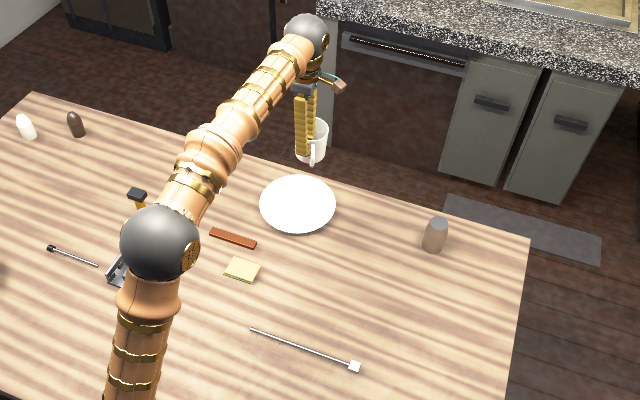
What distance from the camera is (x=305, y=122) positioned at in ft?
4.351

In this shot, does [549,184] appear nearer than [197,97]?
Yes

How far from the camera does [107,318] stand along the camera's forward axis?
1.622 m

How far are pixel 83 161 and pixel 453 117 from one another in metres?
1.715

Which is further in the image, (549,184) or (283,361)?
(549,184)

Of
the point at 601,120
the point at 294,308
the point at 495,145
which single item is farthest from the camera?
the point at 495,145

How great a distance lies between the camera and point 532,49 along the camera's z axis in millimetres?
2336

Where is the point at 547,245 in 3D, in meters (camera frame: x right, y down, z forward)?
(1.144, 0.229, 2.808)

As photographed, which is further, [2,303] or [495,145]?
[495,145]

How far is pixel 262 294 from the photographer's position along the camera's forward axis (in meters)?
1.687

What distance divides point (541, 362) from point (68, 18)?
143.86 inches

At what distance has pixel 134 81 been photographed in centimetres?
358.2

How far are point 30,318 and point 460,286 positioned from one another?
1.278 metres

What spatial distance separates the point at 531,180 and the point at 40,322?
2.295 m

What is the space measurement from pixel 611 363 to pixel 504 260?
1060mm

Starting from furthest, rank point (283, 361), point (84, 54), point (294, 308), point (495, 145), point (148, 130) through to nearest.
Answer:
point (84, 54)
point (495, 145)
point (148, 130)
point (294, 308)
point (283, 361)

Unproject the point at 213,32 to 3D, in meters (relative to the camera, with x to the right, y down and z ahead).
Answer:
(-0.668, -1.051, 3.503)

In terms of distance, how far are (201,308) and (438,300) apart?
0.710 m

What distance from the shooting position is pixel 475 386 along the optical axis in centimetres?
152.0

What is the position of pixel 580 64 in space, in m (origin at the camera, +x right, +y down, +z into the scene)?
(1.076, -0.560, 2.307)

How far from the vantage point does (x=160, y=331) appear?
93.4cm

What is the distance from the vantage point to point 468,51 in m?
2.448

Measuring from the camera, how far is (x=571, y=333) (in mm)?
2514
